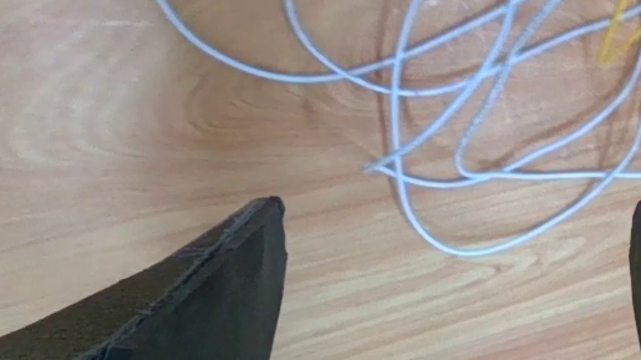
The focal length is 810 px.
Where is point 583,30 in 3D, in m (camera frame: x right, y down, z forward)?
(0.090, -0.051, 0.266)

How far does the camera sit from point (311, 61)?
0.259 meters

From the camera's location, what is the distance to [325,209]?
277 millimetres

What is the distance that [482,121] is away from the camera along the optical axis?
0.896 feet

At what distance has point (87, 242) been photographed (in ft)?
0.885

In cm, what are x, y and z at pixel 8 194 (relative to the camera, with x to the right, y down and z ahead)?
(-9.2, 0.4, 26.2)

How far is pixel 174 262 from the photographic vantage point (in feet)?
0.382

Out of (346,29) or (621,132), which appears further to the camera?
(621,132)

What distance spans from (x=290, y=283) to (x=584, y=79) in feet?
0.406

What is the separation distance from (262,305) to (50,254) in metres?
0.152

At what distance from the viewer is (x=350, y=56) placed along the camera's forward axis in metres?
0.260

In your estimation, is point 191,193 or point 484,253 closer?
point 191,193

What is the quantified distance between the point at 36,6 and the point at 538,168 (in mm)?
169

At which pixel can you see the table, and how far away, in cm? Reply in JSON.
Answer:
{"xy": [454, 226], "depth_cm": 28.5}

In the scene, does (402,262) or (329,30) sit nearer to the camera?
(329,30)

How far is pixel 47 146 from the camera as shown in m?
0.258

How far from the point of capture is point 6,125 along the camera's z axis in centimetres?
25.4

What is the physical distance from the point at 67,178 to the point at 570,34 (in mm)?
168
